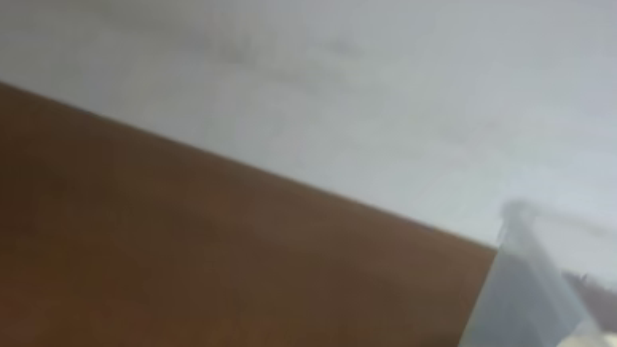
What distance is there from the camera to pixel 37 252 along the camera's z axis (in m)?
0.39

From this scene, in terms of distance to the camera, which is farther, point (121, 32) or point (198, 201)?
point (121, 32)

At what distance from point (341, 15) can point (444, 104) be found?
0.15 metres

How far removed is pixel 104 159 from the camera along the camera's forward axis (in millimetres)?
546

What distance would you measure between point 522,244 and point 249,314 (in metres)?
0.20

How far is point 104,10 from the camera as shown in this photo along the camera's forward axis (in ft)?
1.96

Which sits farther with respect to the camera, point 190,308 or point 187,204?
point 187,204

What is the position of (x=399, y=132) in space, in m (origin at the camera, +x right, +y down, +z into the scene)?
(0.105, -0.047, 0.605)

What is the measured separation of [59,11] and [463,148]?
49.3cm

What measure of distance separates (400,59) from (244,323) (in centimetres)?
34.0

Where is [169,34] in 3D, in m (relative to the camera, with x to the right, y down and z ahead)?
(-0.158, -0.159, 0.598)

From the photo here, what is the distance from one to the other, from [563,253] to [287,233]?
0.25 meters

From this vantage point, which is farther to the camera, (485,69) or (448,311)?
(485,69)

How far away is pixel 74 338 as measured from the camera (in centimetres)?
32.2

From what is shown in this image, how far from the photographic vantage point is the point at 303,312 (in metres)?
0.41

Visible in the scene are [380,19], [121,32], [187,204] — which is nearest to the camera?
[187,204]

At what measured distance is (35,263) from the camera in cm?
37.4

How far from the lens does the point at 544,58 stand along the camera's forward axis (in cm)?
55.5

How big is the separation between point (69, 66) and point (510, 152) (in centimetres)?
53.1

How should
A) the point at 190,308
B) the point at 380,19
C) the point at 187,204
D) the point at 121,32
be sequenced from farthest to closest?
the point at 121,32 > the point at 380,19 > the point at 187,204 > the point at 190,308

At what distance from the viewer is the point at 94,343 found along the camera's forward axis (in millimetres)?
324

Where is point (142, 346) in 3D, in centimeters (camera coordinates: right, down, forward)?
(-10.8, 11.3, 33.2)

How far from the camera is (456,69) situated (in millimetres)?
571
